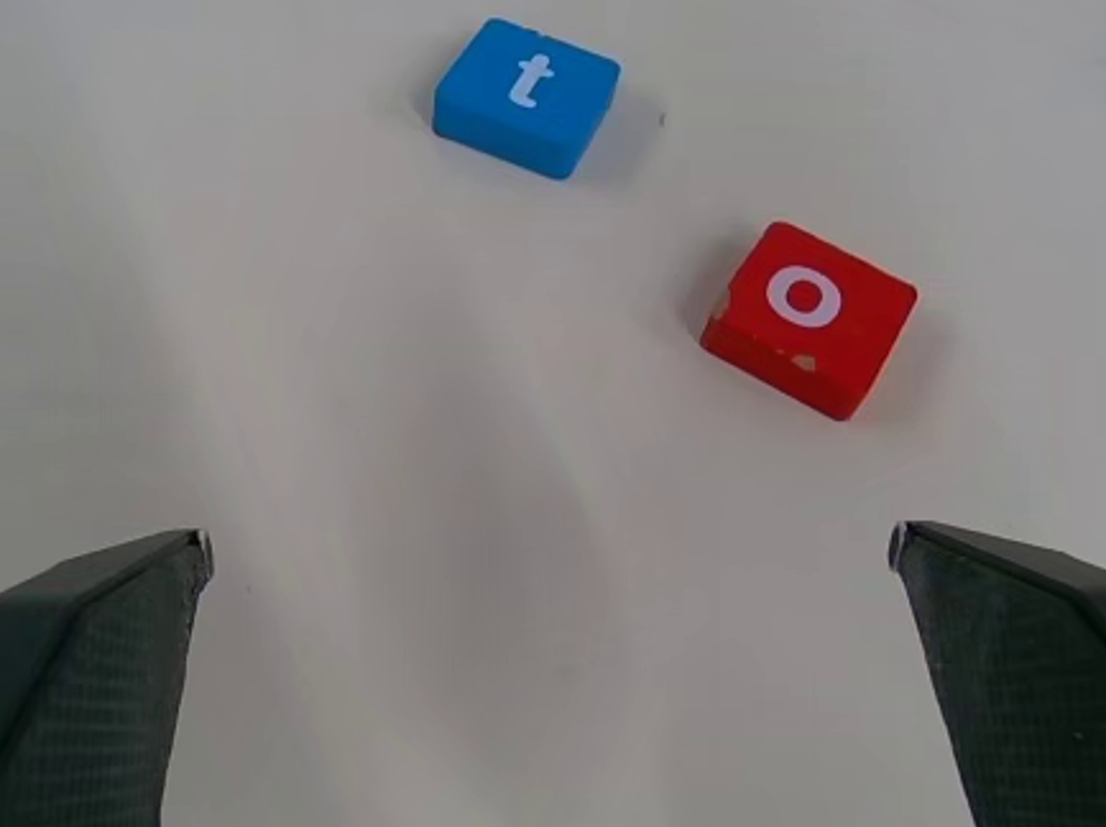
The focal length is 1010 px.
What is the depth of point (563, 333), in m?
0.18
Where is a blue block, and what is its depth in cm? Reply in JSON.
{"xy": [524, 95], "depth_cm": 20.4}
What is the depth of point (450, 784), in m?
0.14
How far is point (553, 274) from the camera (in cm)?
19.1
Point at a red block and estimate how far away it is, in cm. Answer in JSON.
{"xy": [808, 320], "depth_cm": 18.2}
